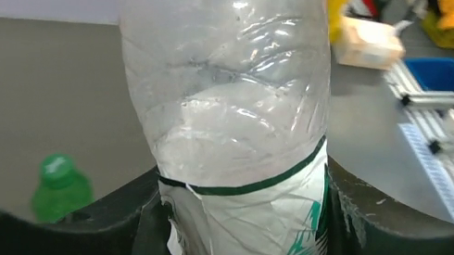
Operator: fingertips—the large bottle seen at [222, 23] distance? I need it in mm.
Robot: About 81mm.
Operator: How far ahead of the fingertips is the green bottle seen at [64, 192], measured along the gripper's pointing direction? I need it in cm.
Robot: About 7.8cm along the axis.
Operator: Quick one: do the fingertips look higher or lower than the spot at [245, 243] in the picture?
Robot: The fingertips are higher in the picture.
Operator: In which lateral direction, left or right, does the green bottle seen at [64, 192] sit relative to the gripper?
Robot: It's left for the green bottle seen at [64, 192].
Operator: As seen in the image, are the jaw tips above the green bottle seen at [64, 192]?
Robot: Yes.
